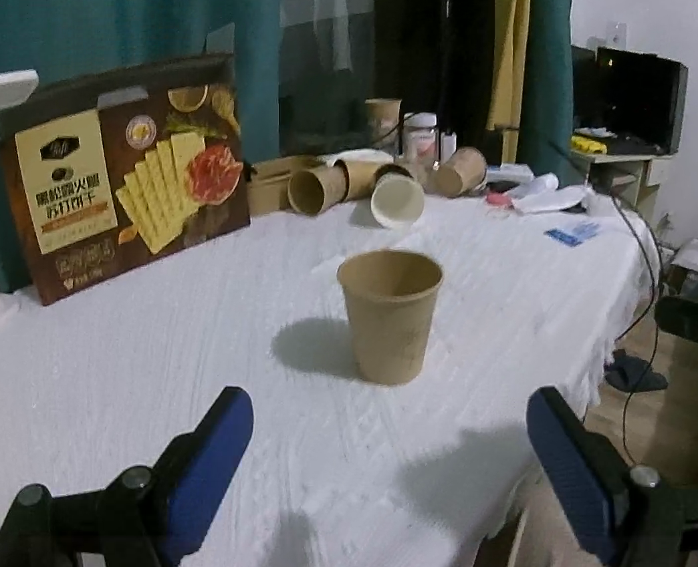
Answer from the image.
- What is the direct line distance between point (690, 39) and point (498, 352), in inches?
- 86.6 in
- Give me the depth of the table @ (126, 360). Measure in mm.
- 336 mm
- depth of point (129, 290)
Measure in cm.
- 44.7 cm
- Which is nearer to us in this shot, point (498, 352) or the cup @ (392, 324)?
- the cup @ (392, 324)
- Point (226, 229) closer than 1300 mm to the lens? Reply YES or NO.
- YES
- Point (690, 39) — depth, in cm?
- 122.5 cm
